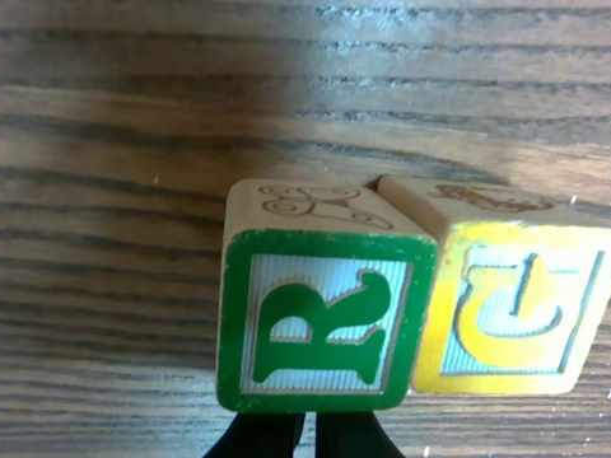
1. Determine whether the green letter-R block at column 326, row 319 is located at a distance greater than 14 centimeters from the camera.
No.
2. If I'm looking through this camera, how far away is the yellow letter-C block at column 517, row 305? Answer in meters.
Roughly 0.064 meters.
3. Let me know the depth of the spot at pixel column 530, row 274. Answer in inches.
2.5 inches or so.
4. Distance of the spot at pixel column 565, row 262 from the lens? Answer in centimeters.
Close to 6.3 centimeters.
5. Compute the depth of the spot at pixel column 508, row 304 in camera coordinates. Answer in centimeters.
6.4 centimeters, roughly.
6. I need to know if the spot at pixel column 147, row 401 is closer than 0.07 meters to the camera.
No.
